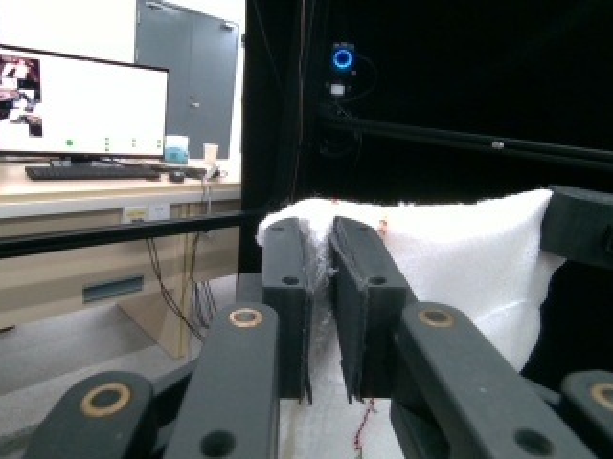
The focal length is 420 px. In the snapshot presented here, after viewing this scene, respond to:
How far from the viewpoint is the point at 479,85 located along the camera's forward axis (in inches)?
42.33

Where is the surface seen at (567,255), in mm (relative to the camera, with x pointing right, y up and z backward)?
(99, -10, -166)

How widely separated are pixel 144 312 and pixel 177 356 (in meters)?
0.274

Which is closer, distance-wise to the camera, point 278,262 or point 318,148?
point 278,262

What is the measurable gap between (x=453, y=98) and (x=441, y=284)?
110.6cm

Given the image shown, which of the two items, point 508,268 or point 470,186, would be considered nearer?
point 508,268

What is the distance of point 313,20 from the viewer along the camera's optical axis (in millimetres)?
1216

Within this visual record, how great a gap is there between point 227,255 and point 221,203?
22.8 centimetres

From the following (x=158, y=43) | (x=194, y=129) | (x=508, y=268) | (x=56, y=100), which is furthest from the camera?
(x=194, y=129)

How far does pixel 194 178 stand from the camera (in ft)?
5.209

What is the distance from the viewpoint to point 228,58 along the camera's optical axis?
14.514 ft

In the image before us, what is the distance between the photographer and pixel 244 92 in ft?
4.142

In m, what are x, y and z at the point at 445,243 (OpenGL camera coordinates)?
(0.043, -0.005, -0.133)

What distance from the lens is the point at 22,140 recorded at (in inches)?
53.11

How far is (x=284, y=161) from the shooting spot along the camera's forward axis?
136.3 cm

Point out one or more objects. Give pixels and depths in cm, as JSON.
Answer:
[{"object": "cloth", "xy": [453, 259], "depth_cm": 13.8}]

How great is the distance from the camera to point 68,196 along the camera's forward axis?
3.874ft

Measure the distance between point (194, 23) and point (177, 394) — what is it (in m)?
4.593
